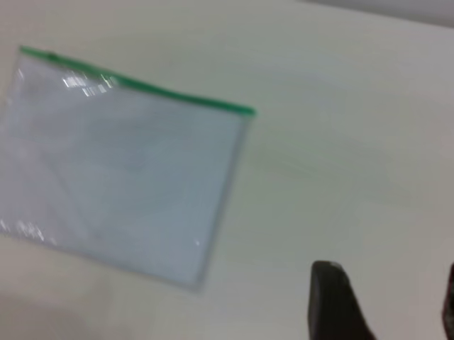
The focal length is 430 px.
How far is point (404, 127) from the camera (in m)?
0.540
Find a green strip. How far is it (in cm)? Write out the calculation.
Pixel: (65, 61)
Endpoints: (20, 50), (253, 115)
Size in the image = sqrt((253 - 20)^2 + (115 - 50)^2) = 242 px
Real size: about 33.8 cm
Distance from the camera = focal length * real size / size in the image = 430 * 33.8 / 242 = 60.1 cm
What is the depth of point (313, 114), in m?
0.556
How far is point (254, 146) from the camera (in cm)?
54.2
